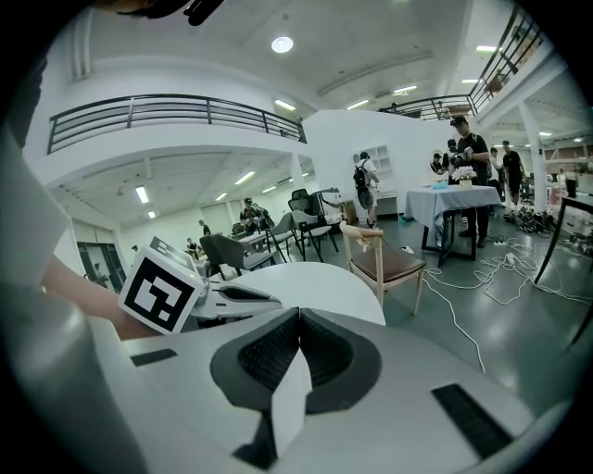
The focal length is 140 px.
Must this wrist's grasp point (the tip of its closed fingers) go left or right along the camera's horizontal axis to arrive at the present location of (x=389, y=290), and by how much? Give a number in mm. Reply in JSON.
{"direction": "right", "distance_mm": 834}

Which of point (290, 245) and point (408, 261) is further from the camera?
point (290, 245)

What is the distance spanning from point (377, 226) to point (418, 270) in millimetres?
2756

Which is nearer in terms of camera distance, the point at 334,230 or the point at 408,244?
the point at 408,244

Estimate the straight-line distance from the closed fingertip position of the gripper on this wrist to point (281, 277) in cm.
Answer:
33.2

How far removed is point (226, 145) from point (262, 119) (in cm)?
176.5

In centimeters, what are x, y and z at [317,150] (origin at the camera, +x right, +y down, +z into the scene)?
(61.7, -294.9, 416.1)

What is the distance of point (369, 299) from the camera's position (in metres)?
0.257

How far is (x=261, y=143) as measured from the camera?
290.2cm

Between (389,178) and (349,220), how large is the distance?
1592mm

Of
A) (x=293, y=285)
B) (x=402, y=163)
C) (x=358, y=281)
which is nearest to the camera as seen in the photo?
(x=358, y=281)

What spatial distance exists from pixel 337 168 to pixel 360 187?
1458mm

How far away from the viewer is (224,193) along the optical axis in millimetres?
5011

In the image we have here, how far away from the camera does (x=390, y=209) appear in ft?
11.417

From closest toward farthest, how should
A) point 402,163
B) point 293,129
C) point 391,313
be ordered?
1. point 391,313
2. point 402,163
3. point 293,129

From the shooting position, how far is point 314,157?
431.9cm

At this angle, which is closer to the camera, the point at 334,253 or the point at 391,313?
the point at 391,313

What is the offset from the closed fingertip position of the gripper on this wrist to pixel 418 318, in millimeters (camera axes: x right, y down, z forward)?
(856, 506, 629)

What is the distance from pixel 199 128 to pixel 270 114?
2399mm

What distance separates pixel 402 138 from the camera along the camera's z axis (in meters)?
2.617

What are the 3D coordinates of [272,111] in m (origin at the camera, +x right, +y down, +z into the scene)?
(-0.842, -4.185, 3.599)

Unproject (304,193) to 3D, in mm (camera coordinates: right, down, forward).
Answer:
(115, -942, 2754)

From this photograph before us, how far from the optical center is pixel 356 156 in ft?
11.198

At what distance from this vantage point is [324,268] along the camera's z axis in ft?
1.314

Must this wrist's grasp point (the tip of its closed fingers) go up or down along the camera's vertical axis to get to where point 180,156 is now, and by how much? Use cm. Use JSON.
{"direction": "up", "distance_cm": 184.4}

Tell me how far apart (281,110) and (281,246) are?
248.96 inches

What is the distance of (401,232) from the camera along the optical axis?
7.473 feet
